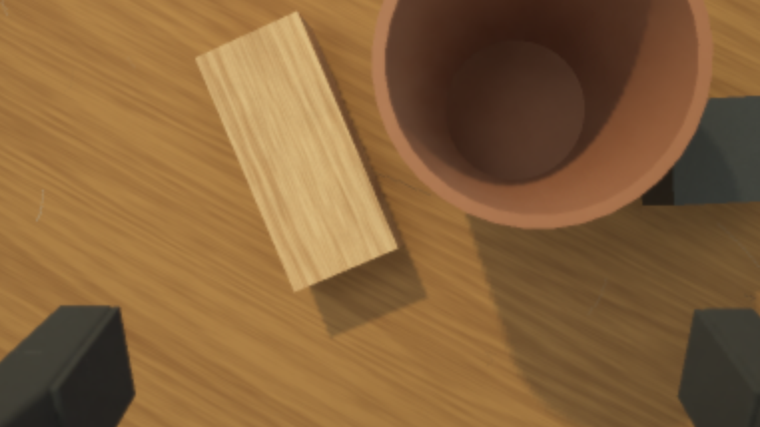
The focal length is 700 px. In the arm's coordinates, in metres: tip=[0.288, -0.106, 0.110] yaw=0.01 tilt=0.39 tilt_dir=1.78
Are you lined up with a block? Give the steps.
Block: at (300, 150)
Going straight down, the gripper lands at: (436, 280)
Offset right in the picture ≈ -0.044 m
Offset up in the picture ≈ 0.042 m
Picture right, in the arm's axes = (cos(yaw), sin(yaw)) = (cos(0.01), sin(0.01)) = (1.000, 0.010)
Picture up, in the arm's axes = (-sin(yaw), cos(yaw)) = (-0.010, 1.000)
Move = offset right × picture right + offset up × picture up = -0.044 × (1.000, 0.010) + 0.042 × (-0.010, 1.000) = (-0.044, 0.042) m
Target = tip + move = (0.288, -0.106) + (-0.044, 0.042) = (0.244, -0.064) m
Distance to move = √((-0.044)² + 0.042²) = 0.061 m
Lined up (within 0.02 m)? 0.061 ≥ 0.02, so no
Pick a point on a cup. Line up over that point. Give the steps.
Cup: at (541, 58)
Going straight down, the gripper lands at: (436, 280)
Offset right in the picture ≈ 0.034 m
Offset up in the picture ≈ 0.075 m
Picture right, in the arm's axes = (cos(yaw), sin(yaw)) = (cos(0.01), sin(0.01)) = (1.000, 0.010)
Picture up, in the arm's axes = (-sin(yaw), cos(yaw)) = (-0.010, 1.000)
Move = offset right × picture right + offset up × picture up = 0.034 × (1.000, 0.010) + 0.075 × (-0.010, 1.000) = (0.033, 0.075) m
Target = tip + move = (0.288, -0.106) + (0.033, 0.075) = (0.321, -0.031) m
Distance to move = √(0.033² + 0.075²) = 0.082 m
Lined up already (within 0.02 m)? 0.082 ≥ 0.02, so no
